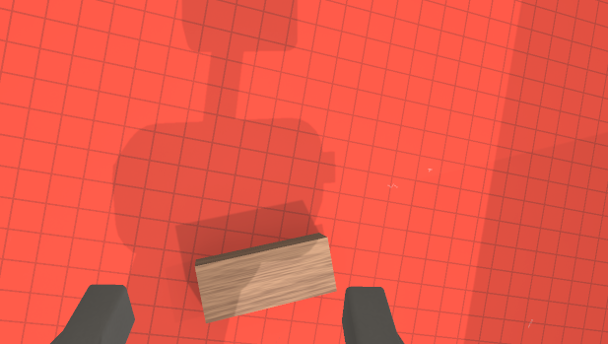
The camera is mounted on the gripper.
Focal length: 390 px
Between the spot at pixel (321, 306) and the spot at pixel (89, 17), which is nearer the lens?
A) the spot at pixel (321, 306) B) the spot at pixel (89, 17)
B
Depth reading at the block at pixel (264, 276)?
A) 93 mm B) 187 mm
B
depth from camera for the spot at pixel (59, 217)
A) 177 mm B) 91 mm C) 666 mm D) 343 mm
A
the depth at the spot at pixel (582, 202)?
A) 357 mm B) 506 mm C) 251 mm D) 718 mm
C
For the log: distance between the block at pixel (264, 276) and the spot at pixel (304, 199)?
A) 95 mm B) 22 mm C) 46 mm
C
